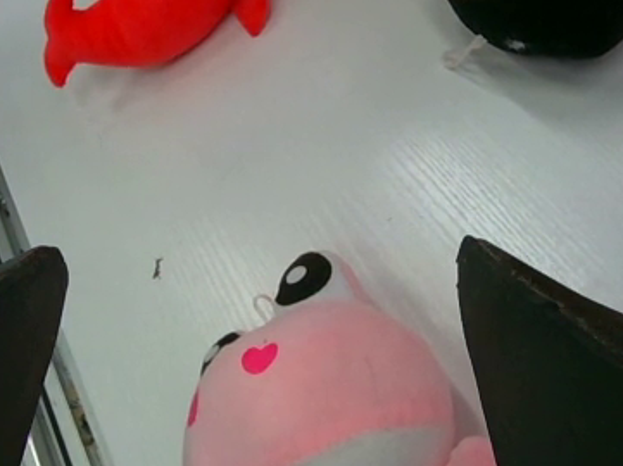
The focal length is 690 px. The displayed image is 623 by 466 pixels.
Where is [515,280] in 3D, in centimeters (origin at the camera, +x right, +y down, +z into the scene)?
(3.4, 0.8, 11.8)

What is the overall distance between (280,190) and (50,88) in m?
0.21

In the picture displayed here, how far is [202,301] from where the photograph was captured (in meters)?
0.37

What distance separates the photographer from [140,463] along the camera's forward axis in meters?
0.35

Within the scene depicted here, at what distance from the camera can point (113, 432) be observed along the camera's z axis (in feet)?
1.20

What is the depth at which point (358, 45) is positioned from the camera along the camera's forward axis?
1.245 feet

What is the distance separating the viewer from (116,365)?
378mm

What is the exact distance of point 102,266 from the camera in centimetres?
40.4

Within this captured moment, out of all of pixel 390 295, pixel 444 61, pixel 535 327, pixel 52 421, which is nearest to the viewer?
pixel 535 327

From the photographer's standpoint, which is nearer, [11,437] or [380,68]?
[11,437]

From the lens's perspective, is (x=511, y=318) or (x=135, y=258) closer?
(x=511, y=318)

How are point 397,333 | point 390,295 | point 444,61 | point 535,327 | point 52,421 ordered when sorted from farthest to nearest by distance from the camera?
point 52,421, point 444,61, point 390,295, point 397,333, point 535,327

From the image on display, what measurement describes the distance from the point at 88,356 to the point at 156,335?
0.05 m

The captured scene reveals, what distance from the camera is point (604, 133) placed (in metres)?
0.31

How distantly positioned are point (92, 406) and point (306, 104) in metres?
0.20

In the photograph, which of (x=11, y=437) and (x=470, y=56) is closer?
(x=11, y=437)

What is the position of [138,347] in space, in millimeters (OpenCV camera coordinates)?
(-95, 62, 376)

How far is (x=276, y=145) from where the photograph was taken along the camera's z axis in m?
0.38

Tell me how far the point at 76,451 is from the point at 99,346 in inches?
2.23

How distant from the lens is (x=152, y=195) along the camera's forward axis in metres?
0.41

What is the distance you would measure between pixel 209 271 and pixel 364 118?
118 mm

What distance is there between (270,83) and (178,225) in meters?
0.10

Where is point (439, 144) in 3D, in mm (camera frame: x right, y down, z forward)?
(64, -45, 342)
